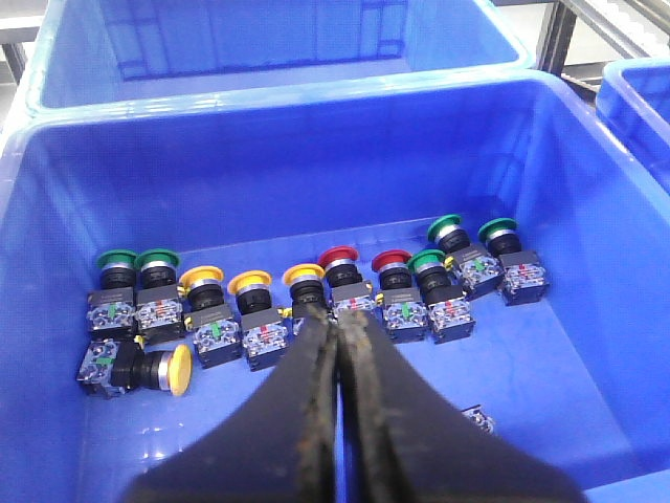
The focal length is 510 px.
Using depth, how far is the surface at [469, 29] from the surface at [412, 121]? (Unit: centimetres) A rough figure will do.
Approximately 17 cm.
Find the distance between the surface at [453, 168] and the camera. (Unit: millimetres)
Maybe 487 mm.
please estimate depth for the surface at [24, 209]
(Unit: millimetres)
Around 340 mm.
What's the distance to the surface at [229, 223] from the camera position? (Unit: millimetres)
The camera is 477 mm from the surface at [229, 223].
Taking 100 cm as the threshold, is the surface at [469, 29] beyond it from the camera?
no
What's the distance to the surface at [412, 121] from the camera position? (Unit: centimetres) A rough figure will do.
Its depth is about 43 cm.
